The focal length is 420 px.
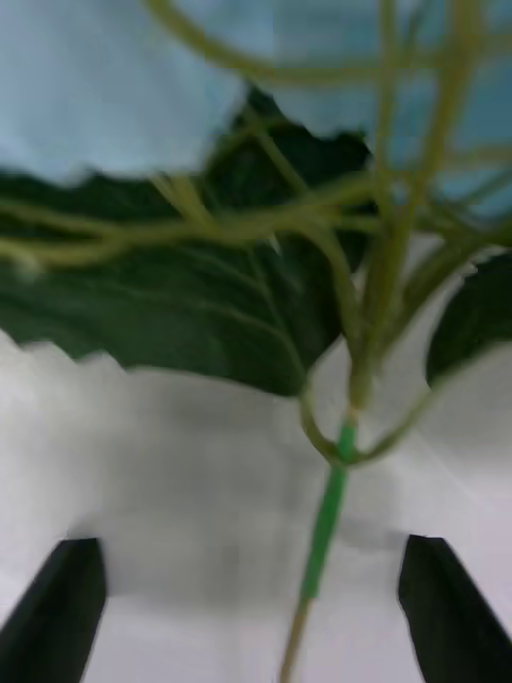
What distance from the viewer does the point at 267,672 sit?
0.115 m

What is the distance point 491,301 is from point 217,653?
0.377 ft

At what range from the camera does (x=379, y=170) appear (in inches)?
3.50

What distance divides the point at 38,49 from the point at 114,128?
1.7 cm

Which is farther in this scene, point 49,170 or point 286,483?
point 286,483

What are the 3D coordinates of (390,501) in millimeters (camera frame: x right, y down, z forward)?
(36, 41, 108)

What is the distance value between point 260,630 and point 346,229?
0.106m

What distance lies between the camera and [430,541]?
104mm

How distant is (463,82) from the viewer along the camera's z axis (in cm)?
8.8

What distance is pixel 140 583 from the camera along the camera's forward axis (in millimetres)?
105

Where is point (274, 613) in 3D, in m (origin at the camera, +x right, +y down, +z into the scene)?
(0.006, 0.073, 0.111)

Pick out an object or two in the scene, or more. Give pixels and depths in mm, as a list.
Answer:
- stem [326, 522]: 107 mm
- green leaves [192, 311]: 90 mm

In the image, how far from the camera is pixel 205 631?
0.110 meters

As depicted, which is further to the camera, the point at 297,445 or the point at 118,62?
the point at 297,445

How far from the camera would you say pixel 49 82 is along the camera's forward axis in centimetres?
7.8

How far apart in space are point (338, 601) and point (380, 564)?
1.5 cm

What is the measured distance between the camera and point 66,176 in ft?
0.274
